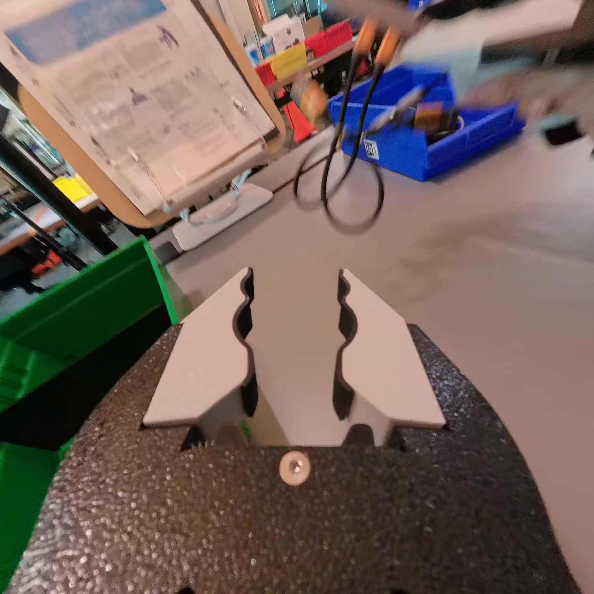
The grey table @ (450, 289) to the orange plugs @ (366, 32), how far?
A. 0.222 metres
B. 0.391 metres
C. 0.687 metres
A
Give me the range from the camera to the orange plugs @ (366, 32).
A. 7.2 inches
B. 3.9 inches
A
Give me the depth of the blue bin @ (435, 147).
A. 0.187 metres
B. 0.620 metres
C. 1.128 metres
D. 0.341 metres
D
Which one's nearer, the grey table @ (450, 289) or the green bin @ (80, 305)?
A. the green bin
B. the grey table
B
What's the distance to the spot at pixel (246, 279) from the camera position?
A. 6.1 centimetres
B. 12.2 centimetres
B
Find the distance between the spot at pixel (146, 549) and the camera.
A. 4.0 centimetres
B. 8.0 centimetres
A
